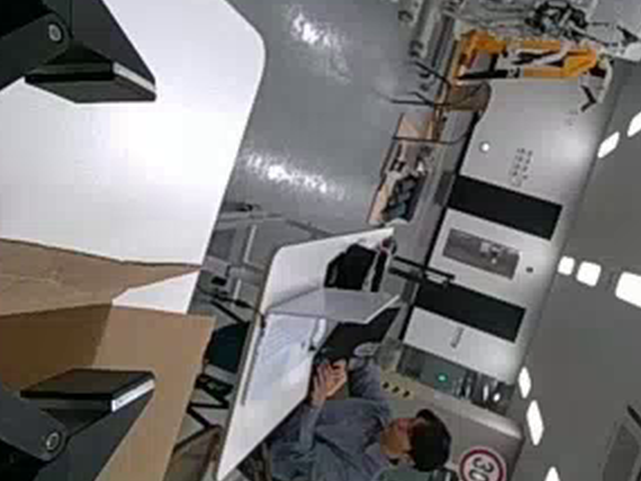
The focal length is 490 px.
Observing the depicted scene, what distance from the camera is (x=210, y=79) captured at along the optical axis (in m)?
0.506

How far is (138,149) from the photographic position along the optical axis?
455 mm

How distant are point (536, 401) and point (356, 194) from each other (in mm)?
5127

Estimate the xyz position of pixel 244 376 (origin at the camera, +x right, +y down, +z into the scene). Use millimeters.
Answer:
(-169, 309, 1130)

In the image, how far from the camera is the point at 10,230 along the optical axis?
37.1 centimetres

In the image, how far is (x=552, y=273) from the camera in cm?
904.1

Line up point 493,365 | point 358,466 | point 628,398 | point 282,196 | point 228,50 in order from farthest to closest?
point 493,365 > point 628,398 > point 282,196 > point 358,466 > point 228,50

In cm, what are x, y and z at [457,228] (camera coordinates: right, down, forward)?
(278.6, -25.0, 961.0)

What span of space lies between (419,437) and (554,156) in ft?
27.476

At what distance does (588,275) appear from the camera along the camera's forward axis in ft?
21.456

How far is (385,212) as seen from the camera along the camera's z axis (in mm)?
4997

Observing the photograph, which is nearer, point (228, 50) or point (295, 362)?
point (228, 50)

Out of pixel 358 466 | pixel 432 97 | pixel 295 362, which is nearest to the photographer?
pixel 295 362

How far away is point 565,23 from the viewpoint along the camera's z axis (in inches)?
130.73

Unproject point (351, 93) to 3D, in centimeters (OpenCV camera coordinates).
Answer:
(22.7, -102.7, 337.3)

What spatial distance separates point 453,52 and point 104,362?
5952 millimetres

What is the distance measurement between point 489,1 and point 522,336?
7146mm

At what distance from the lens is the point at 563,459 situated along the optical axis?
16.642ft

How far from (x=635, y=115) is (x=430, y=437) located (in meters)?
7.066

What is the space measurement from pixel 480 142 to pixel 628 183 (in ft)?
11.764

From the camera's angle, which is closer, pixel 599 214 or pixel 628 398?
pixel 628 398

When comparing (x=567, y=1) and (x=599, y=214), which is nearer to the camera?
(x=567, y=1)

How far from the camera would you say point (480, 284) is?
9.597 m
